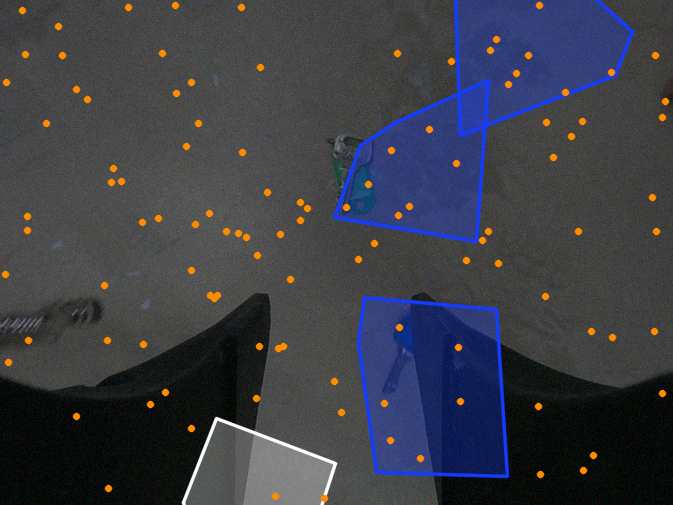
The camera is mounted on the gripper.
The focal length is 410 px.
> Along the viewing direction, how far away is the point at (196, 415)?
It's roughly 7.5 centimeters from the lens.
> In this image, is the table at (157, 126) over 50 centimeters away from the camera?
no
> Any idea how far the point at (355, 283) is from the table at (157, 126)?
Estimated: 17.0 centimeters.
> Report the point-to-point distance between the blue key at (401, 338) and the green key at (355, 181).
Around 10.6 centimeters, point to point.
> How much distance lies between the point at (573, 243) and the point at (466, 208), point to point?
It's about 7.5 centimeters.
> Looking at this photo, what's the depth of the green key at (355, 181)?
Estimated at 27.3 centimeters.
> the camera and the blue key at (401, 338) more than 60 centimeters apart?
no
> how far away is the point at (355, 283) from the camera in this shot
27.1 centimeters.
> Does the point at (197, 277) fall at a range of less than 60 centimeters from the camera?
yes
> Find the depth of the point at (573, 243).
Looks like 27.3 centimeters.
